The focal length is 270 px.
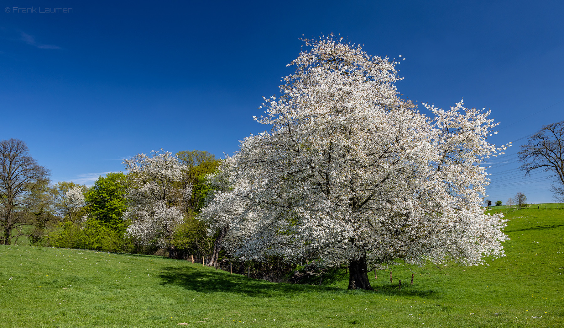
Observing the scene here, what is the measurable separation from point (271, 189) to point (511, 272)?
2557 cm

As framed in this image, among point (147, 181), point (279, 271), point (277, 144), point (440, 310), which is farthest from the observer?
point (147, 181)

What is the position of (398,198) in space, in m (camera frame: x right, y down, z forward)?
(7.16, 2.12, 16.77)

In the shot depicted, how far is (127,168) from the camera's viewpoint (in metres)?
46.2

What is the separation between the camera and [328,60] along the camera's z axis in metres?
22.0

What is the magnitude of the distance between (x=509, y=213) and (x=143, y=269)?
224 ft

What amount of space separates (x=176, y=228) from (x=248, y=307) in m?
29.9

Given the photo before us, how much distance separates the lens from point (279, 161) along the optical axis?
18.1 metres

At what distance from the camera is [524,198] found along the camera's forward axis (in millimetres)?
68750

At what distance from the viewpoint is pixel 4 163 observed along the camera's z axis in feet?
130

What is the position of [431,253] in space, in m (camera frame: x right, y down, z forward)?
(9.28, 5.53, 16.94)

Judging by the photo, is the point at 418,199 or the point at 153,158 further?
the point at 153,158

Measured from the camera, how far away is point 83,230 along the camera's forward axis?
1955 inches

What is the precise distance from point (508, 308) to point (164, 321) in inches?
648

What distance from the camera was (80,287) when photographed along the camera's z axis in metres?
16.5

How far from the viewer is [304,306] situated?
1522 cm

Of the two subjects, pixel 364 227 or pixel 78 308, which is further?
pixel 364 227

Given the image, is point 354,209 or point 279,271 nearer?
point 354,209

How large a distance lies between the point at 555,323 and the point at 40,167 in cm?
5545

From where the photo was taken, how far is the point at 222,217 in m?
30.9

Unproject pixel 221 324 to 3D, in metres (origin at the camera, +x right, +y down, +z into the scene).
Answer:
(-2.58, 6.78, 11.54)

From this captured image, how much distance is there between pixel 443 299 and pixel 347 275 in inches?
452

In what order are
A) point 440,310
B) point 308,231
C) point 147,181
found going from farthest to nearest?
point 147,181 > point 308,231 > point 440,310
